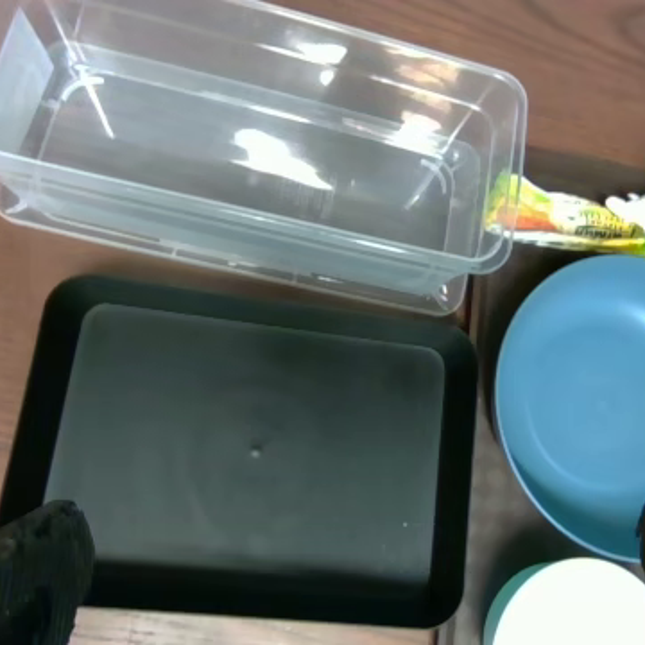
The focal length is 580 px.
* **fingertip approach distance the black tray at pixel (x=246, y=427):** 0.243 m.
* **side shift to align with the black tray at pixel (x=246, y=427):** Left 0.075 m.
